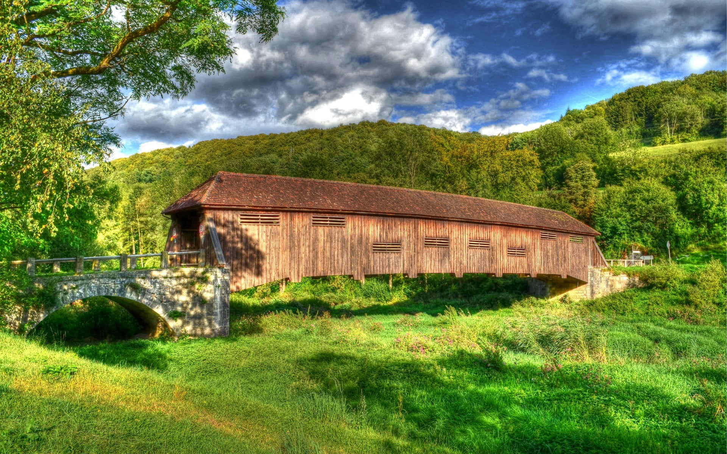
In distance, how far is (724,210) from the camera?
1006 inches

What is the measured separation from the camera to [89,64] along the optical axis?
11.3 metres

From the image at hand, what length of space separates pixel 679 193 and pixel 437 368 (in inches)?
1121

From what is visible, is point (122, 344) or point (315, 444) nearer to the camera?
point (315, 444)

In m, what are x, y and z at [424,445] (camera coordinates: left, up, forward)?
(-0.99, -3.55, 6.28)

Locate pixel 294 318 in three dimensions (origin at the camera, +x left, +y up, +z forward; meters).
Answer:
(2.77, -3.70, 15.60)

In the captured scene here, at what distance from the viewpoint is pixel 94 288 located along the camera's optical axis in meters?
10.2

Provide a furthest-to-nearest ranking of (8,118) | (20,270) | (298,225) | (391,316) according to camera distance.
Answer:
1. (391,316)
2. (298,225)
3. (20,270)
4. (8,118)

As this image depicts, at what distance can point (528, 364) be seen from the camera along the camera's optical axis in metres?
9.98

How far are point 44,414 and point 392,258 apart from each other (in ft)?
39.0

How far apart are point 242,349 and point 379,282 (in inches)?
668

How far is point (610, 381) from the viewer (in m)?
8.33

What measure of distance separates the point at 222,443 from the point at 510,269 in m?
16.0

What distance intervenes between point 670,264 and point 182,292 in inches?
981

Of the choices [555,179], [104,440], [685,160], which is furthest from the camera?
[555,179]

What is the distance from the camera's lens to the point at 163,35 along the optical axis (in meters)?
10.6

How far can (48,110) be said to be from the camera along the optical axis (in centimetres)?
750

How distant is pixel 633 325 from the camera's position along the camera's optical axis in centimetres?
1695

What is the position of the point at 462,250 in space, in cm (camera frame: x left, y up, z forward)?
(-435, -104, 1700)

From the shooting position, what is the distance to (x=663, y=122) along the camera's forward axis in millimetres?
51344

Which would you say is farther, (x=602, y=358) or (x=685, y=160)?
(x=685, y=160)

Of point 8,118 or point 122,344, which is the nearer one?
point 8,118

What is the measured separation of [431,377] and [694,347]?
33.4 ft
